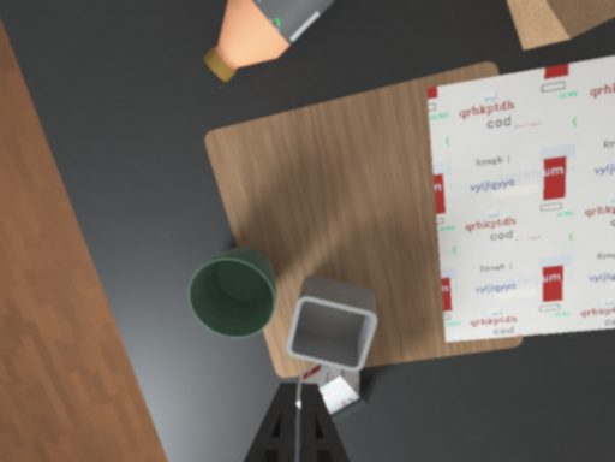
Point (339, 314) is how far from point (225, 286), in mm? 144 millimetres
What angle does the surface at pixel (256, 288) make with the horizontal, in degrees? 0°
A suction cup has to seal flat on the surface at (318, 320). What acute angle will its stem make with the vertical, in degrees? 0°
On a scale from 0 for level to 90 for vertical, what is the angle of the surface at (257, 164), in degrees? 0°
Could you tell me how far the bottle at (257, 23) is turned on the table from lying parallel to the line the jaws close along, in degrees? 43°
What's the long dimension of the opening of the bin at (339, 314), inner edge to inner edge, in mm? 79 millimetres
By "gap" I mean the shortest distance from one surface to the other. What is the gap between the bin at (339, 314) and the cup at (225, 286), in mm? 22 millimetres
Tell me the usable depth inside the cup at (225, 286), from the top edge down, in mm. 60 millimetres
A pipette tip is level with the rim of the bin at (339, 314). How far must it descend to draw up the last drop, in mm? 48 millimetres
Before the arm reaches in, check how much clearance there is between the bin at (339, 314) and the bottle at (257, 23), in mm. 231 millimetres
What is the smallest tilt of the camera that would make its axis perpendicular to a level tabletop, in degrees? 20°
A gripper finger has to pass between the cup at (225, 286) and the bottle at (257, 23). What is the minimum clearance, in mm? 173 millimetres
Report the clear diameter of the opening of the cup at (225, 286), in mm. 92 millimetres
